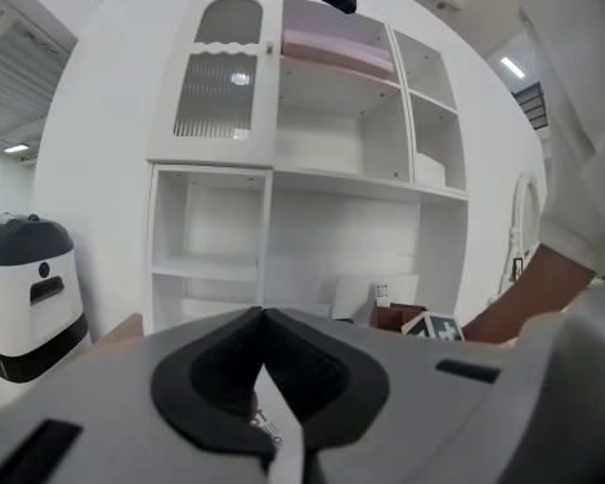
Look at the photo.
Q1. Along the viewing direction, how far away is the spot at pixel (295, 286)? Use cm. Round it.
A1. approx. 77 centimeters

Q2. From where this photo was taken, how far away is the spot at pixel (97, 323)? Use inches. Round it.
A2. approx. 25 inches

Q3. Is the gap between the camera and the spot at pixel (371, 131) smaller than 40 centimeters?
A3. no

